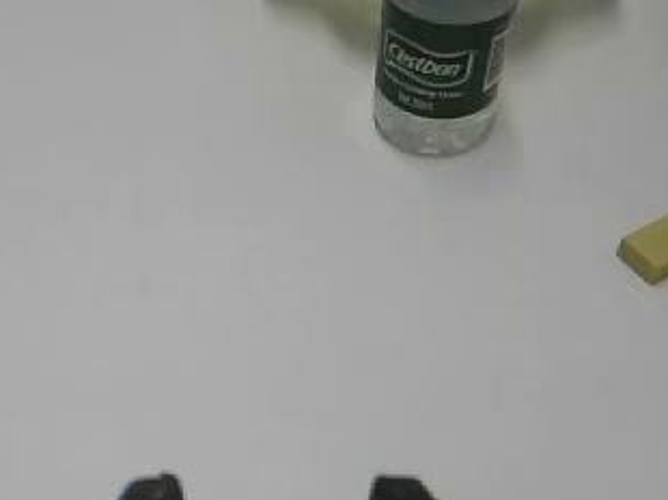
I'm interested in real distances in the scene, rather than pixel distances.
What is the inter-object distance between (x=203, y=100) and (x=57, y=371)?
0.176m

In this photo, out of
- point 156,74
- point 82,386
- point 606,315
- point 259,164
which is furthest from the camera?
point 156,74

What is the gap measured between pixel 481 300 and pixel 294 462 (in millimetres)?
112

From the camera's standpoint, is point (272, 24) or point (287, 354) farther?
point (272, 24)

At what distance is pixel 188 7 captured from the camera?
0.581 m

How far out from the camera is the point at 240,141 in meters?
0.511

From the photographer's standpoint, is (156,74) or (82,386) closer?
(82,386)

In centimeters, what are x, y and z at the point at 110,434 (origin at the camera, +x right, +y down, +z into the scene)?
(-8.5, 7.0, 39.6)

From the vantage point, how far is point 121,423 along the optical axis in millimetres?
400

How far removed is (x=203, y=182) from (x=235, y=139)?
0.033m

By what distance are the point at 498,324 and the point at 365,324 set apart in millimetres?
55

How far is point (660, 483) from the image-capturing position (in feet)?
1.303

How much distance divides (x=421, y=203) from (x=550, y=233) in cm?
5.8

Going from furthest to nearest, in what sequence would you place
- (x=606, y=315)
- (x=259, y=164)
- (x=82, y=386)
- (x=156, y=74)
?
(x=156, y=74), (x=259, y=164), (x=606, y=315), (x=82, y=386)

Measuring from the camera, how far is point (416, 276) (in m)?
0.458

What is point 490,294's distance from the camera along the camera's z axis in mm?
454

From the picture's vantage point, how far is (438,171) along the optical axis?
1.649ft

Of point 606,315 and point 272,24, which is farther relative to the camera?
point 272,24

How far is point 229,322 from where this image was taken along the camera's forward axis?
0.435m

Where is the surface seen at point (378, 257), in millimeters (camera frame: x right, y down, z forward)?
(19, 3, 464)

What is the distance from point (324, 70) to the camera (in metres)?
0.550

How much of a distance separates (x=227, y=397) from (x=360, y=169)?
0.142 meters

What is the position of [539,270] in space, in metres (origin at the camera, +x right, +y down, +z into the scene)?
(0.088, 0.009, 0.465)
